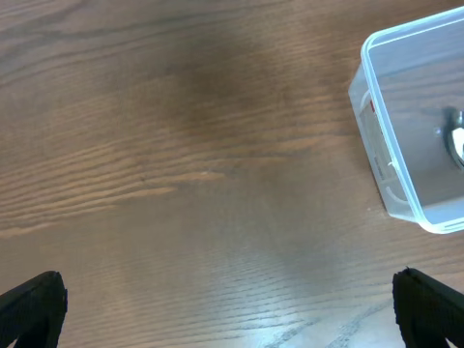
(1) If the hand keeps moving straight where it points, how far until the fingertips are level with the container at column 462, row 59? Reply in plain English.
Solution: The container is 0.32m ahead.
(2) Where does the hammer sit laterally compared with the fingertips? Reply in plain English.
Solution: Around 0.25m right.
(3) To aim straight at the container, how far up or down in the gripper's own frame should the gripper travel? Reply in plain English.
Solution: It's 0.03m up.
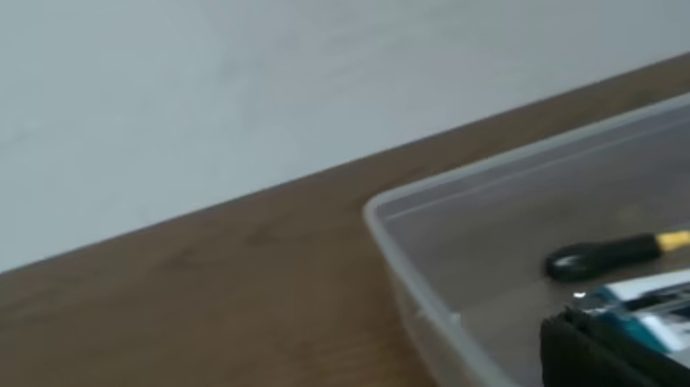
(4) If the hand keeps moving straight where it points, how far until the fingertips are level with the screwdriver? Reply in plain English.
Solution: The screwdriver is 0.24m ahead.
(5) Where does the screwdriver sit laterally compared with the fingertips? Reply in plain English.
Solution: Around 0.22m right.
